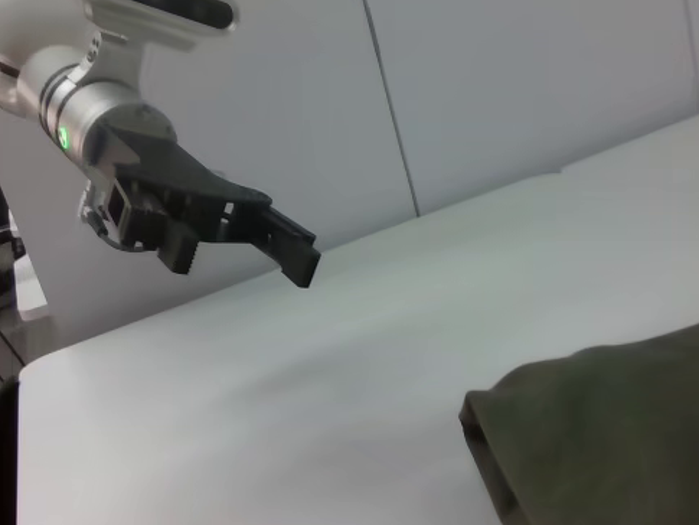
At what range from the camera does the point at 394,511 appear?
1.467 feet

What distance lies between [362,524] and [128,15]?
0.328 m

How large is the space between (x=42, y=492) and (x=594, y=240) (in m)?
0.479

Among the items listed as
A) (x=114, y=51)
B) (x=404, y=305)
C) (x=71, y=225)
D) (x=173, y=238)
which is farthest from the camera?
(x=71, y=225)

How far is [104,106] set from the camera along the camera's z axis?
524mm

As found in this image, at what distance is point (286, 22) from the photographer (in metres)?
0.883

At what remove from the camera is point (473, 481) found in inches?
17.83

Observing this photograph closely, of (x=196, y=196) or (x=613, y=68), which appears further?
(x=613, y=68)

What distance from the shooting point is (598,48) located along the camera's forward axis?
1014mm

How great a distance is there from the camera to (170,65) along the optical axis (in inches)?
33.83

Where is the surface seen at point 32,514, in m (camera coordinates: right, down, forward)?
(-0.197, 0.156, 0.553)

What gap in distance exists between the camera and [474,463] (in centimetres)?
46.7

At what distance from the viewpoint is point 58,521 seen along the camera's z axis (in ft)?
1.759

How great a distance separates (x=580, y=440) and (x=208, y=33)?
0.339 metres

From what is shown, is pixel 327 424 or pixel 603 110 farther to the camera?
pixel 603 110

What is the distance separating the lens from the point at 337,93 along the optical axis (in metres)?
0.923

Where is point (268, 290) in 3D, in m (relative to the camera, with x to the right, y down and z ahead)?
(-0.079, 0.028, 0.857)

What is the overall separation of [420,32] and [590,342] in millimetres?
482

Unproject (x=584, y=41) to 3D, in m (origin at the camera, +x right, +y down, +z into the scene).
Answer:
(0.271, -0.256, 1.005)

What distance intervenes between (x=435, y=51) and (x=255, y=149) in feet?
0.739

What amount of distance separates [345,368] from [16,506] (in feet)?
0.777

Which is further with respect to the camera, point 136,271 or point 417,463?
point 136,271

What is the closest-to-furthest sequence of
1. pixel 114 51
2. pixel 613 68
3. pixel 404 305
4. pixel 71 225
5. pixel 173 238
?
1. pixel 173 238
2. pixel 114 51
3. pixel 404 305
4. pixel 71 225
5. pixel 613 68
